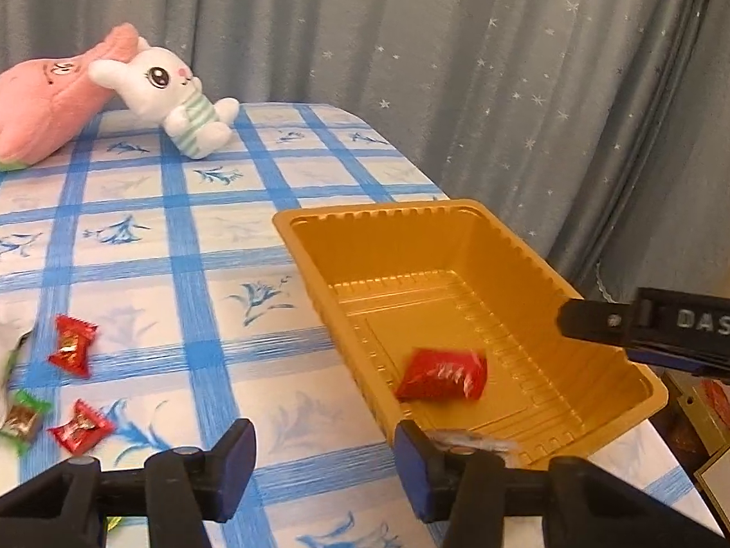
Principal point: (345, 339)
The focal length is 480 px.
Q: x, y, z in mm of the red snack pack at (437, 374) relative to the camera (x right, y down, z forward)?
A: (75, 41, 319)
